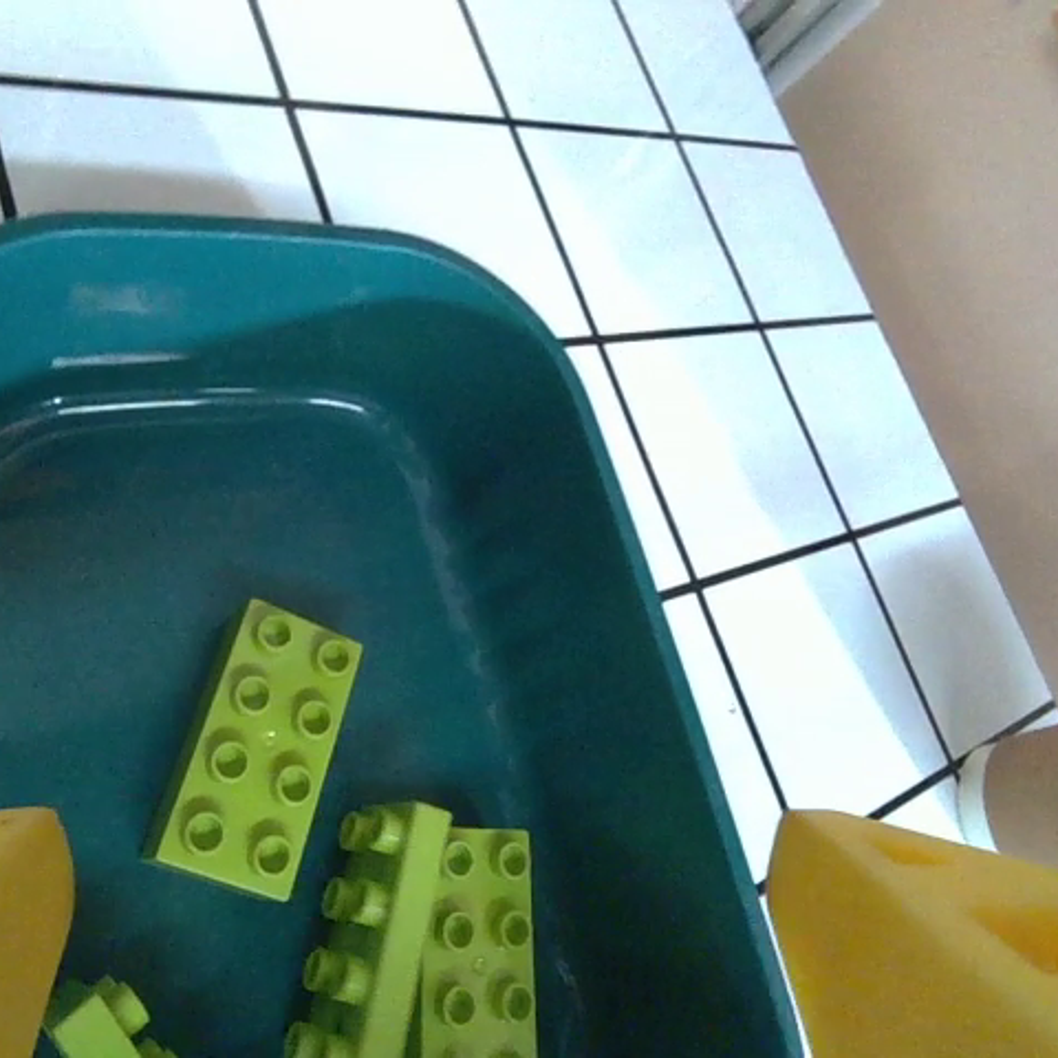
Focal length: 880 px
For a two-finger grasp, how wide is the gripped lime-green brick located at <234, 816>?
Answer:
Around 1.3 inches
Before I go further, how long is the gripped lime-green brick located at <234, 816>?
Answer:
Around 2.4 inches
